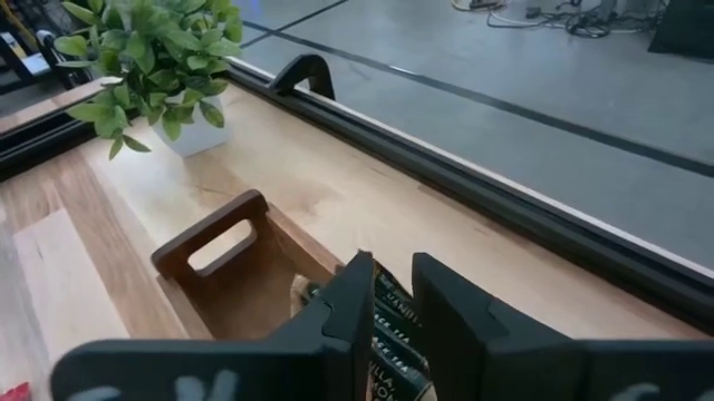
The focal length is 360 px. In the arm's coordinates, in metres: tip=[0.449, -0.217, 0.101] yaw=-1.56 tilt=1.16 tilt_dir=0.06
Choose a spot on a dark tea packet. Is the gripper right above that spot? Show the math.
Dark tea packet: pixel (389, 333)
Going straight down, the gripper lands at: (398, 334)
Offset right in the image ≈ -0.003 m
Offset up in the image ≈ 0.001 m
Image right, in the arm's axes = (cos(yaw), sin(yaw)) = (cos(-1.56), sin(-1.56)) = (0.011, -1.000)
Image up, in the arm's axes = (-sin(yaw), cos(yaw)) = (1.000, 0.011)
Move = offset right · image right + offset up · image up = -0.003 · (0.011, -1.000) + 0.001 · (1.000, 0.011) = (0.001, 0.003) m
Target = tip + move = (0.449, -0.217) + (0.001, 0.003) = (0.450, -0.214) m
Distance to move = √(0.001² + 0.003²) = 0.003 m
Lined up (within 0.02 m)? 0.003 < 0.02, so yes
